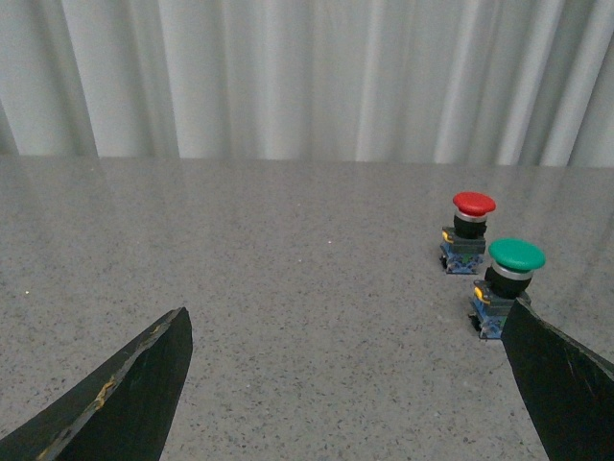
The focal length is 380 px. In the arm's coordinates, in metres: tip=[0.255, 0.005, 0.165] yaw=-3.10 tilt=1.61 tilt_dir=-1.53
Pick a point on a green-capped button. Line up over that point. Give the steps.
Green-capped button: at (517, 255)
Going straight down, the gripper lands: below the image
Gap right in the image ≈ 0.145 m
Gap up in the image ≈ 0.155 m
Image right, in the arm's axes = (cos(yaw), sin(yaw)) = (cos(-3.10), sin(-3.10)) = (-0.999, -0.042)
Image up, in the arm's axes = (-sin(yaw), cos(yaw)) = (0.042, -0.999)
Move = gap right * image right + gap up * image up = 0.145 * (-0.999, -0.042) + 0.155 * (0.042, -0.999) = (-0.138, -0.161) m
New position = tip + move = (0.255, 0.005) + (-0.138, -0.161) = (0.117, -0.156) m
Distance to move = sqrt((-0.138)^2 + (-0.161)^2) = 0.212 m
Lined up to begin with (within 0.02 m)? 0.212 >= 0.02, so no
